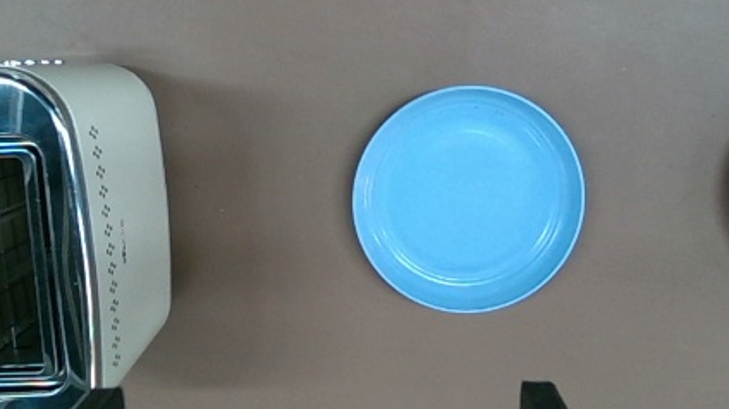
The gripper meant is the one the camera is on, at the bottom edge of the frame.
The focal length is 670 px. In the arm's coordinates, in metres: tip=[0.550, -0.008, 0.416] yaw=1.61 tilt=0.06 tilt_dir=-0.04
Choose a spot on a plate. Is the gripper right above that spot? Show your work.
Plate: pixel (470, 188)
Where the gripper would land: (360, 146)
Error right in the image ≈ 0.095 m
Error up in the image ≈ -0.038 m
Image right, in the arm's axes = (cos(yaw), sin(yaw)) = (cos(1.61), sin(1.61)) = (-0.039, 0.999)
Image up, in the arm's axes = (-sin(yaw), cos(yaw)) = (-0.999, -0.039)
Move = error right × image right + error up × image up = 0.095 × (-0.039, 0.999) + (-0.038) × (-0.999, -0.039) = (0.034, 0.096) m
Goal = tip + move = (0.550, -0.008) + (0.034, 0.096) = (0.584, 0.088) m
Distance to move = √(0.034² + 0.096²) = 0.102 m
Lined up (within 0.02 m)? 0.102 ≥ 0.02, so no
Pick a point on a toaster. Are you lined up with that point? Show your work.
Toaster: pixel (42, 150)
Where the gripper would land: (360, 146)
Error right in the image ≈ -0.189 m
Error up in the image ≈ 0.027 m
Image right, in the arm's axes = (cos(yaw), sin(yaw)) = (cos(1.61), sin(1.61)) = (-0.039, 0.999)
Image up, in the arm's axes = (-sin(yaw), cos(yaw)) = (-0.999, -0.039)
Move = error right × image right + error up × image up = -0.189 × (-0.039, 0.999) + 0.027 × (-0.999, -0.039) = (-0.020, -0.190) m
Goal = tip + move = (0.550, -0.008) + (-0.020, -0.190) = (0.530, -0.198) m
Distance to move = √((-0.020)² + (-0.190)²) = 0.191 m
Lined up (within 0.02 m)? 0.191 ≥ 0.02, so no
